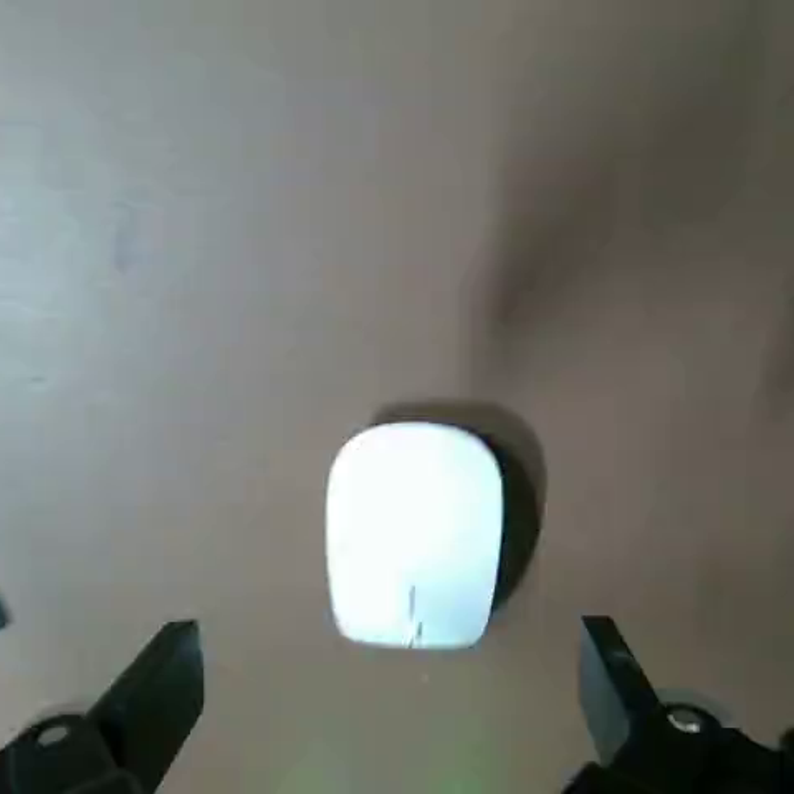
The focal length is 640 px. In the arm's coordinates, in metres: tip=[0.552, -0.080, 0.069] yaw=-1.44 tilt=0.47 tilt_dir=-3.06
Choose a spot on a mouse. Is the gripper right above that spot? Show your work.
Mouse: pixel (416, 505)
Going straight down, the gripper lands at: (407, 476)
Error right in the picture ≈ 0.003 m
Error up in the picture ≈ -0.011 m
Picture right, in the arm's axes = (cos(yaw), sin(yaw)) = (cos(-1.44), sin(-1.44)) = (0.130, -0.991)
Picture up, in the arm's axes = (-sin(yaw), cos(yaw)) = (0.991, 0.130)
Move = error right × picture right + error up × picture up = 0.003 × (0.130, -0.991) + (-0.011) × (0.991, 0.130) = (-0.011, -0.004) m
New position = tip + move = (0.552, -0.080) + (-0.011, -0.004) = (0.541, -0.084) m
Distance to move = √((-0.011)² + (-0.004)²) = 0.012 m
Lined up (within 0.02 m)? 0.012 < 0.02, so yes
